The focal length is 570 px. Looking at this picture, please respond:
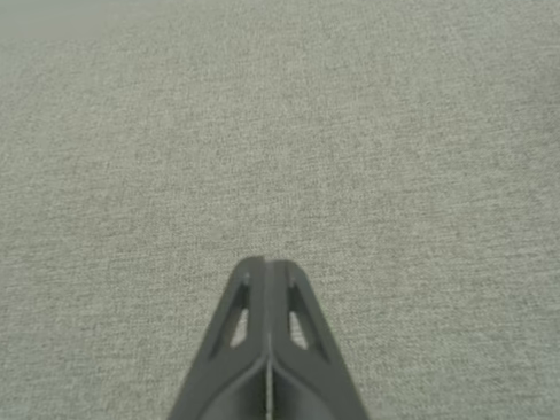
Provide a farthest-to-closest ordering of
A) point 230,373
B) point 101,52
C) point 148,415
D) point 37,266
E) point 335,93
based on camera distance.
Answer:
point 101,52 → point 335,93 → point 37,266 → point 148,415 → point 230,373

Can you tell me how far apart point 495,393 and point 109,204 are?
0.492 feet

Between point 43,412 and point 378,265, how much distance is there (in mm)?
111

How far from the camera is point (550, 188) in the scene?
0.192 metres

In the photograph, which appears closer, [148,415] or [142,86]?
[148,415]

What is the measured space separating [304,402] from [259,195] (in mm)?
141

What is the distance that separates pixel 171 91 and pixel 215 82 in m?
0.022

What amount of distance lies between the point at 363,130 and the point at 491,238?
0.070 m

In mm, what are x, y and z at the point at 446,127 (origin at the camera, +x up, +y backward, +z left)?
(31, -221, -63)

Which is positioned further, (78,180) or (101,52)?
(101,52)

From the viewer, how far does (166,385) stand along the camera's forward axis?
0.531ft

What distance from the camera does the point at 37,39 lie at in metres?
0.368

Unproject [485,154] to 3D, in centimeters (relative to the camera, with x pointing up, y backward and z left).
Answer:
(2.0, -20.8, -7.4)

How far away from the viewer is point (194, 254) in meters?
0.193

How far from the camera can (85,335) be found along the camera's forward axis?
0.581 feet

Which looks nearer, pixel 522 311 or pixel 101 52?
pixel 522 311

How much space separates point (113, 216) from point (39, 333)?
2.08 inches

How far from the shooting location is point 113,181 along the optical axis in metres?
0.228

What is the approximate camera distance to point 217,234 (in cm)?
19.8

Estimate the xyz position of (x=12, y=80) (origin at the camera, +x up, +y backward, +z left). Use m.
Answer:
(0.075, -0.322, 0.156)

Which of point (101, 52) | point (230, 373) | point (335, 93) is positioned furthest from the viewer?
point (101, 52)

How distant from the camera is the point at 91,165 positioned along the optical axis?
0.786ft

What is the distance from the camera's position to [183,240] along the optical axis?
7.82 inches
